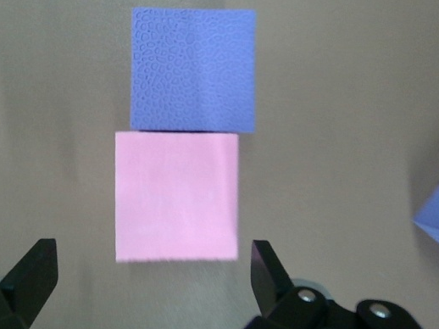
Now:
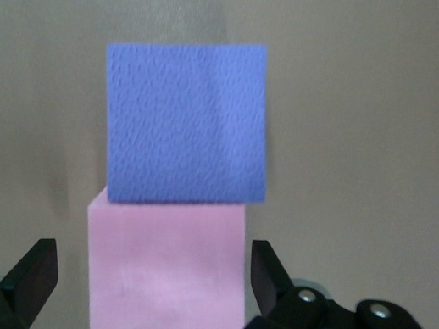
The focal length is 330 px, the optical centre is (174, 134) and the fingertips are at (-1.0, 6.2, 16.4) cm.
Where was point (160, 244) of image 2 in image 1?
[171, 164]
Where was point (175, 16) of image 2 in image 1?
out of view
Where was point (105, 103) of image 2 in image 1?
[128, 55]
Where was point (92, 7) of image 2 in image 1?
out of view
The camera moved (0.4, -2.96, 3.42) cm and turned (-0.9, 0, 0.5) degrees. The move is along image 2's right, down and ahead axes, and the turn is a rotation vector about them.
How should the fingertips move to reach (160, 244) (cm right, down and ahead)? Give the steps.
Match in image 1: (171, 164)
Lens distortion: small
Without the rotation = (171, 164) rotated by (0.9, 0, -0.5) degrees = (171, 159)
Shift in y = 159 − 244 = -85 px
Pixels from centre = 159 − 134 = 25 px
Depth = (focal length × move down − pixels from centre × move ahead) ÷ shift = (330 × (-2.96) − 25 × 3.42) ÷ (-85) = (-976.8 − 85.5) ÷ (-85) = -1062.3 ÷ (-85) = 12.5 cm
Right of the camera = (x − centre x) × depth ÷ focal length = (160 − 174) × 12.5 ÷ 330 = -0.5 cm
Down from the camera = (y − centre y) × depth ÷ focal length = (244 − 134) × 12.5 ÷ 330 = 4.2 cm
From the fingertips = (right, down, depth) − fingertips = (-0.5, 4.2, 12.5) − (-1.0, 6.2, 16.4) = (0.5, -2.0, -3.9) cm
Would the fingertips close on that exact spot? no
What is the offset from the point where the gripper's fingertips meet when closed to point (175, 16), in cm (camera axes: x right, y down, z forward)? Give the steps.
Match in image 1: out of view, so can't triangulate
Depth ≈ 18.1 cm
Right of the camera = (x − centre x) × depth ÷ focal length = (175 − 174) × 18.1 ÷ 330 = 0.1 cm
Down from the camera = (y − centre y) × depth ÷ focal length = (16 − 134) × 18.1 ÷ 330 = -6.5 cm
From the fingertips = (right, down, depth) − fingertips = (0.1, -6.5, 18.1) − (-1.0, 6.2, 16.4) = (1.1, -12.7, 1.7) cm
Would the fingertips close on that exact spot? no
